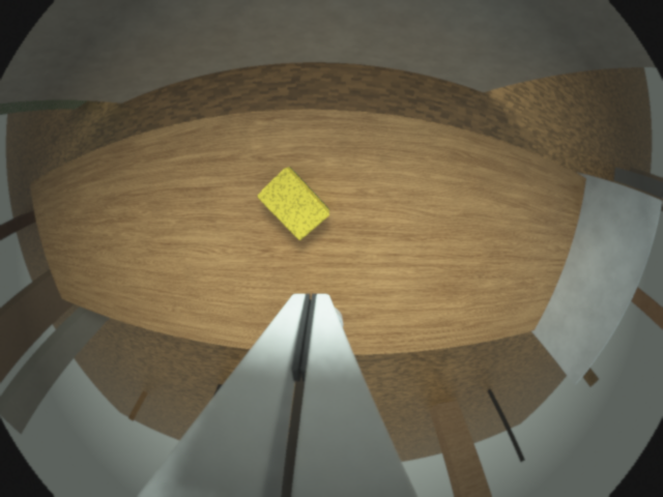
[request] Compute the depth of the sponge near x=293, y=203 in camera coordinates.
[reply] 34.8 centimetres from the camera.
[request] Compute the depth of the point at x=208, y=175 in camera coordinates.
[reply] 36.1 centimetres from the camera.
[request] Compute the depth of the point at x=385, y=366 in camera coordinates.
[reply] 146.7 centimetres from the camera.
[request] Compute the depth of the point at x=381, y=124 in camera coordinates.
[reply] 33.5 centimetres from the camera.
